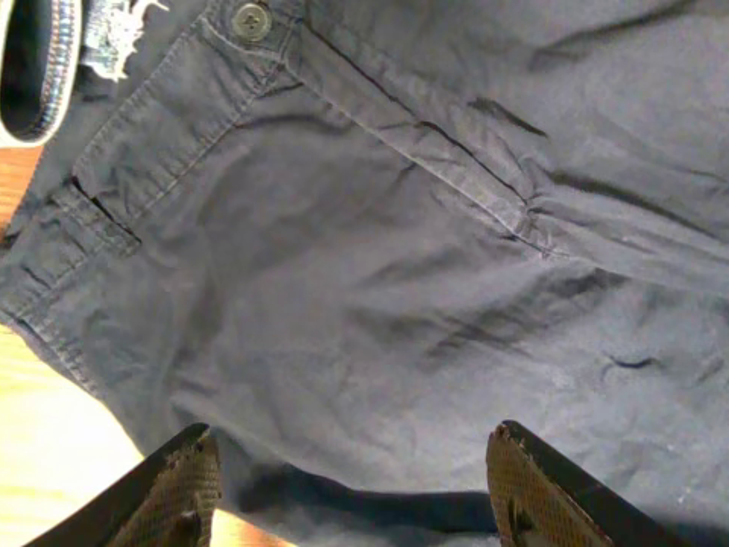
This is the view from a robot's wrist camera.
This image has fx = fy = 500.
Would an arrow drawn from the gripper pointing toward the button near column 245, row 28 aim to the right or left?
left
If someone wants the gripper to back off from the button near column 245, row 28, which way, right or left, should they move it in the camera's view?
right
